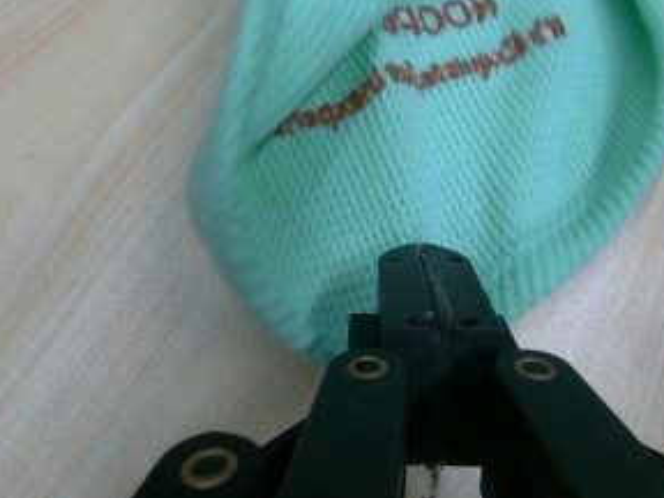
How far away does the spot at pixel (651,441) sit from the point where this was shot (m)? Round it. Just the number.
0.11
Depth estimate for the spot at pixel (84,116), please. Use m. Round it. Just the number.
0.13
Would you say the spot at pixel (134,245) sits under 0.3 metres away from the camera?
yes
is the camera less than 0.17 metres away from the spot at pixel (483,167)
yes
